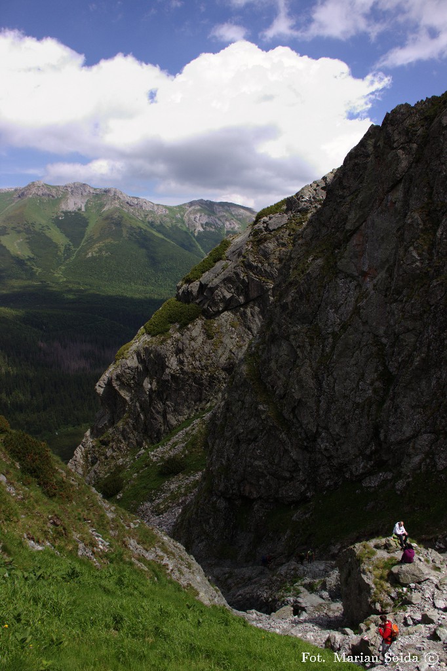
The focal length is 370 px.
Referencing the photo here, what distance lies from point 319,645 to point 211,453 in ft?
89.1

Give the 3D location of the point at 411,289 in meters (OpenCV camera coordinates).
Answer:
(14.07, -3.45, 27.92)

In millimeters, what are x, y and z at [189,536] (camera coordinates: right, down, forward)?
(-3572, 21327, 39562)

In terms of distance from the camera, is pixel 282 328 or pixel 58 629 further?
pixel 282 328

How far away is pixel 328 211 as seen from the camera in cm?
3962

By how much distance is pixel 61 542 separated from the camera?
1706 centimetres

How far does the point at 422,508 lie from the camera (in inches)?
870

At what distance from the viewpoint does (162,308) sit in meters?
70.3

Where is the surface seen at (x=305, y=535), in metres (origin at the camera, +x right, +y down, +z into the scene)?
(6.37, 15.63, 29.19)

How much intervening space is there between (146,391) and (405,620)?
52.4 metres

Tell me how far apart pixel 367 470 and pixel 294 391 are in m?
9.32

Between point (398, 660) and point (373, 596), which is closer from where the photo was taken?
point (398, 660)

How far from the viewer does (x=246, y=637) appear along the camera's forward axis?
43.8 ft

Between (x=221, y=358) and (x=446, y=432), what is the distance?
137ft

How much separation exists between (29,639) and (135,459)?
52.5 metres

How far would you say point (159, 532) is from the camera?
25.8 metres

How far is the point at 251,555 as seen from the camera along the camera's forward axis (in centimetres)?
3350

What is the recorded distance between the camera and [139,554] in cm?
2114

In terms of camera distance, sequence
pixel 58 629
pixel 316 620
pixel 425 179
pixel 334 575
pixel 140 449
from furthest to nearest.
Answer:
1. pixel 140 449
2. pixel 425 179
3. pixel 334 575
4. pixel 316 620
5. pixel 58 629

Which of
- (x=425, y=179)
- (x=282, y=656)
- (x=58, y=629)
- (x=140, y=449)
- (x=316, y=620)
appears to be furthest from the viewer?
(x=140, y=449)

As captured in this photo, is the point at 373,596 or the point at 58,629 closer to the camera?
the point at 58,629

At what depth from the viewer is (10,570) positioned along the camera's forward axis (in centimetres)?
1191

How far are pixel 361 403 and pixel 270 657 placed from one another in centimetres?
2063
